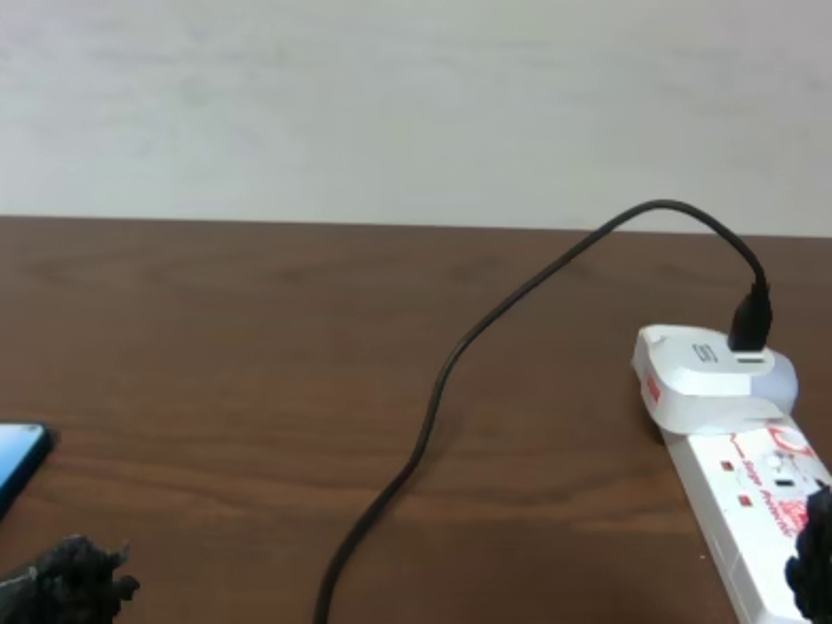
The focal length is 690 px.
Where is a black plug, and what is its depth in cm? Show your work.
Pixel: (754, 315)
Endpoints: (744, 351), (762, 284)
Size in pixels = √((762 − 744)² + (351 − 284)²) = 69 px
Actual size ≈ 3.4 cm
Depth = focal length × actual size / size in pixels = 690 × 3.4 / 69 = 34.0 cm
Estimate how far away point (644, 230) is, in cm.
61.5
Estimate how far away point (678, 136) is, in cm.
56.0
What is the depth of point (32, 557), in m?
0.299
